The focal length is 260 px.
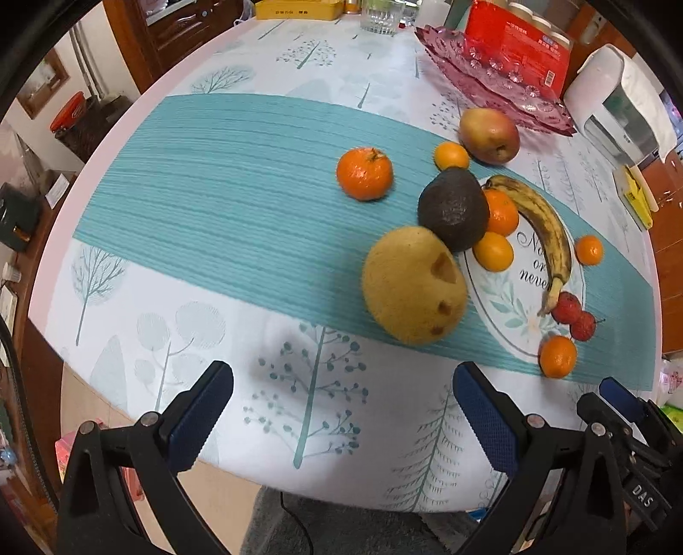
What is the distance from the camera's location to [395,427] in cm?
16.9

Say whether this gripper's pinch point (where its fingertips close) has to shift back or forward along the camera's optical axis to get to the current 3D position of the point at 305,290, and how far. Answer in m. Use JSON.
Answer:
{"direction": "forward", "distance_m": 0.057}

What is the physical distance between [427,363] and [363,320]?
0.058 m

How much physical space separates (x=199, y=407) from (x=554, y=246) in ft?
1.010

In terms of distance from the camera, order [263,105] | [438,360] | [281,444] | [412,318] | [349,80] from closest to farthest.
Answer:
[412,318]
[281,444]
[438,360]
[263,105]
[349,80]

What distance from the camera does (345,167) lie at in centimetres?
18.3

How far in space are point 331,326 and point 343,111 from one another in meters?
0.228

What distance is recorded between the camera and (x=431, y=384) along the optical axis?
17.9 centimetres

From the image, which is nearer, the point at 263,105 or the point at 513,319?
the point at 513,319

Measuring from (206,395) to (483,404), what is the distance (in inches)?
4.05

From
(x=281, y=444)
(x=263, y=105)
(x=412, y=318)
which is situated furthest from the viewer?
(x=263, y=105)

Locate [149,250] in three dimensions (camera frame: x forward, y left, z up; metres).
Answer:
(0.183, 0.166, 0.034)

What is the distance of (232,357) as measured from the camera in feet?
0.561

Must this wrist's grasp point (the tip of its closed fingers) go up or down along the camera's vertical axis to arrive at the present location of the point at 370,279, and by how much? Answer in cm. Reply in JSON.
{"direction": "up", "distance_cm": 4.1}

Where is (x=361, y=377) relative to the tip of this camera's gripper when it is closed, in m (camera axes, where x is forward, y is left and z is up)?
(0.046, -0.015, -0.027)

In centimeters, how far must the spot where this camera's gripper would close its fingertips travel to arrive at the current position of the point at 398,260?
6.0

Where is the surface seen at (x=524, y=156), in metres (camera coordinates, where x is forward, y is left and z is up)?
(0.260, -0.253, 0.183)

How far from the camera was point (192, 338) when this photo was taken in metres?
0.171

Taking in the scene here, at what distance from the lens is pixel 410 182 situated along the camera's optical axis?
0.724ft

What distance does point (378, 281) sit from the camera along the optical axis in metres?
0.144

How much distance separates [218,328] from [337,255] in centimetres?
10.4

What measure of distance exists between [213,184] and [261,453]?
0.225m

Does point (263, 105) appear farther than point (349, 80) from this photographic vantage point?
No

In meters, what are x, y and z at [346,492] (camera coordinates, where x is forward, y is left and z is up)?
(0.153, -0.005, -0.152)

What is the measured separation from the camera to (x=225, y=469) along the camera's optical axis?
0.149 m

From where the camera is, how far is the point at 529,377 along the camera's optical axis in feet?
0.611

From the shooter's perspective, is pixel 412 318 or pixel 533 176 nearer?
pixel 412 318
